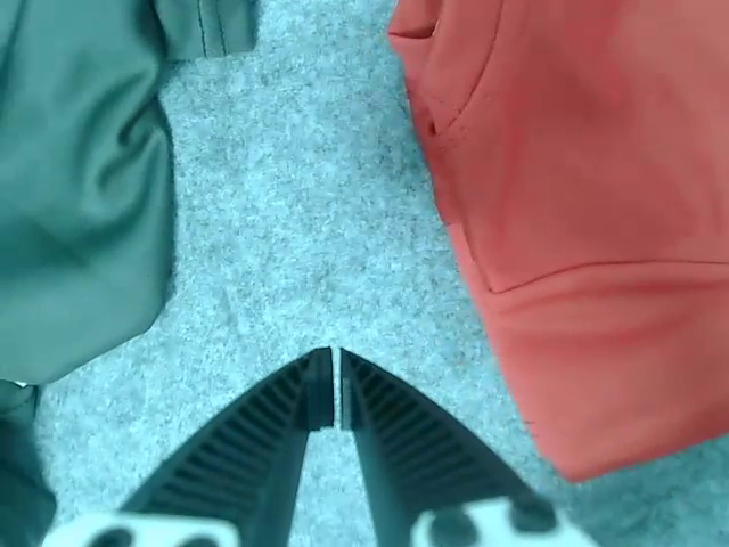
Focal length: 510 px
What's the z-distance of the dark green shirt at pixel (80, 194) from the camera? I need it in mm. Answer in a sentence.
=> The dark green shirt at pixel (80, 194) has a depth from the camera of 200 mm.
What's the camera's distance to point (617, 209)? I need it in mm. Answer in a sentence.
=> From the viewpoint of this photo, point (617, 209) is 191 mm away.
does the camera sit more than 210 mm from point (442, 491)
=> no
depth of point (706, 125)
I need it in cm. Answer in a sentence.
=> The depth of point (706, 125) is 18 cm.
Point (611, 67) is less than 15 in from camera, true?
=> yes
